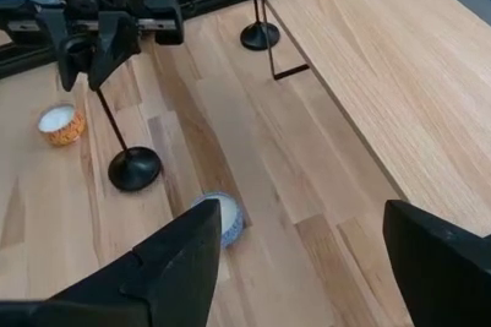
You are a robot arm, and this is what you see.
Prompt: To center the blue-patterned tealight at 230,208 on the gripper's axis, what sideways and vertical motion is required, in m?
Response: 0.060 m left, 0.173 m down

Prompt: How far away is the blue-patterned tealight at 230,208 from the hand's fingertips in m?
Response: 0.361 m

